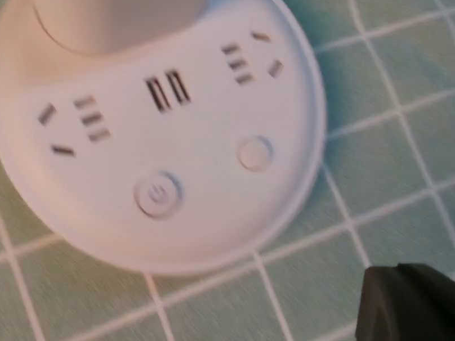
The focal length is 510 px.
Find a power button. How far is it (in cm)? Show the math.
Location: (158, 194)
Edge pixels: (145, 176), (169, 213)
Apparent size = √((169 - 145)² + (213 - 176)²) = 44 px
Actual size ≈ 1.5 cm
Distance = focal length × actual size / apparent size = 510 × 1.5 / 44 = 17.4 cm
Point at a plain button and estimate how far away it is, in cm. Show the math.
Location: (255, 153)
Edge pixels: (245, 142), (265, 169)
Apparent size = √((265 - 245)² + (169 - 142)²) = 34 px
Actual size ≈ 1.2 cm
Distance = focal length × actual size / apparent size = 510 × 1.2 / 34 = 18.0 cm
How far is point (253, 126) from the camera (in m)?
0.189
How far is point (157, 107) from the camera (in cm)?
18.2
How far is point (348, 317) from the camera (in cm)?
21.8
